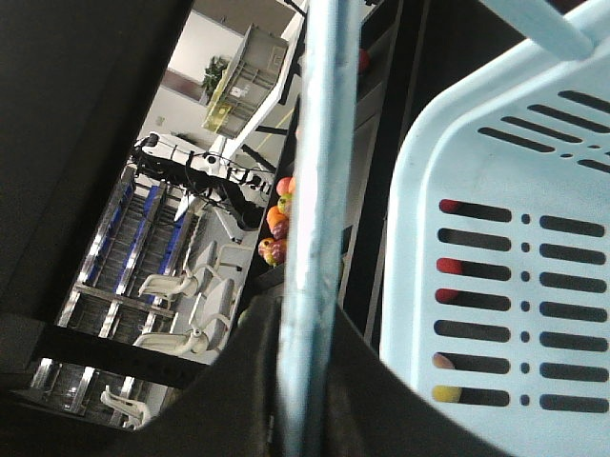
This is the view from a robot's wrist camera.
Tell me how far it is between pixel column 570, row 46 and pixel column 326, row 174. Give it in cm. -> 13.0 cm
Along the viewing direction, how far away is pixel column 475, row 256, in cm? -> 27.1 cm
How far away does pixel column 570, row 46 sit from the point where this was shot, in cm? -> 16.5 cm
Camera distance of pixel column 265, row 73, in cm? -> 238.1 cm
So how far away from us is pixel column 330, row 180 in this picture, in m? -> 0.085 m
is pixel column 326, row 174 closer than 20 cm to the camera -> Yes
